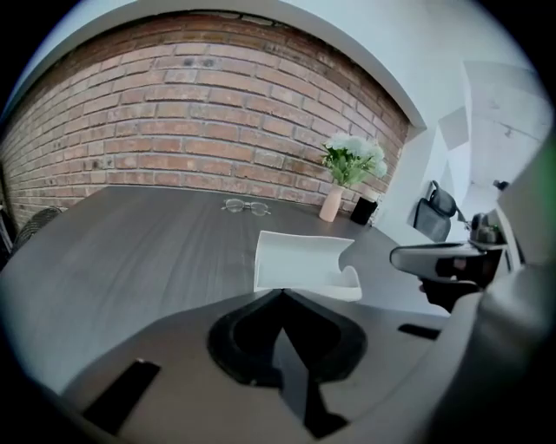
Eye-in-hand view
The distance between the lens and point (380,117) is 451 mm.
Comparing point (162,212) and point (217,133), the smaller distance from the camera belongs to point (162,212).
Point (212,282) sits 153 mm from the camera.
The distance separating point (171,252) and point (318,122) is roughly 590 mm.
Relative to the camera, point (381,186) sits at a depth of 668 mm.
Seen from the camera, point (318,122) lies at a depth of 419 mm.
